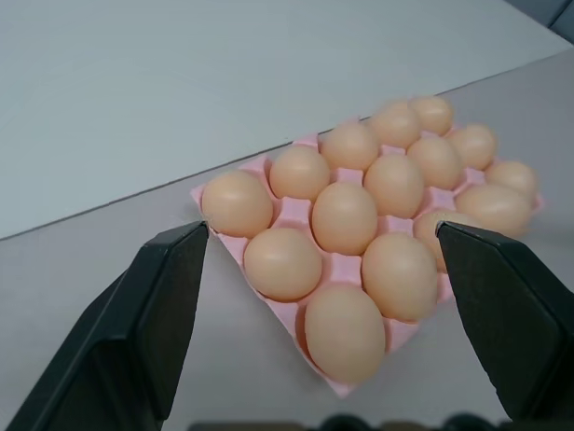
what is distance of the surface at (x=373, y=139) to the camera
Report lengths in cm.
roughly 26.7 cm
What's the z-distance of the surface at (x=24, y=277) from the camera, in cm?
roughly 20.4 cm
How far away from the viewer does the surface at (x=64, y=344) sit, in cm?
roughly 6.0 cm
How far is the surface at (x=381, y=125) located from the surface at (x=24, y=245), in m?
roughly 0.253 m
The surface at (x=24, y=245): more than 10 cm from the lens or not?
yes
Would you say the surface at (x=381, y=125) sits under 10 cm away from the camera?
no
